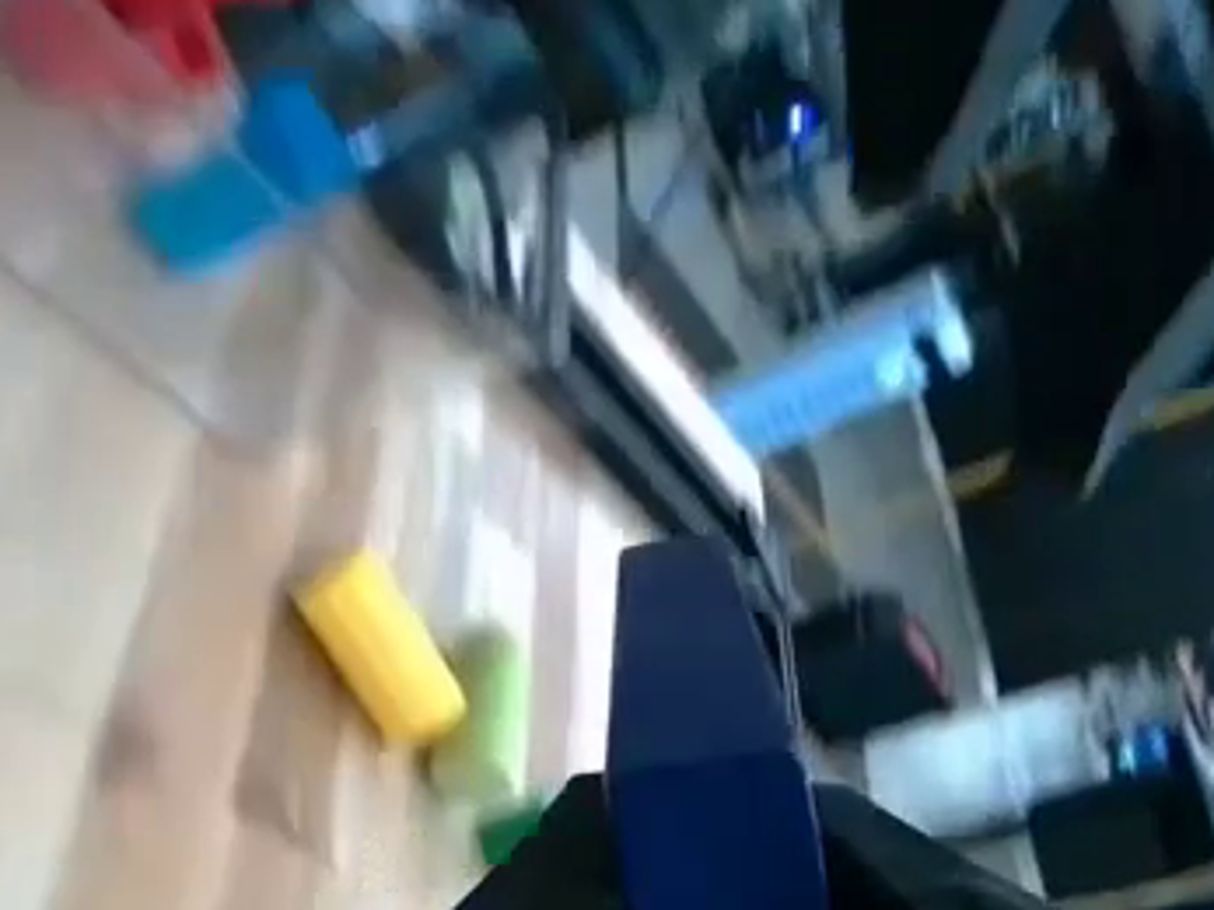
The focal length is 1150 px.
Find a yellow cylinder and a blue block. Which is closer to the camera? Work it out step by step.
Yellow cylinder: at (365, 624), depth ≈ 35.6 cm
Blue block: at (708, 785), depth ≈ 8.5 cm
Compare the depths: 8.5 < 35.6
Closer: blue block
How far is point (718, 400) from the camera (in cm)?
205.2
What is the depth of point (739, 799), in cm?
8.5
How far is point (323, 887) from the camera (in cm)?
33.3
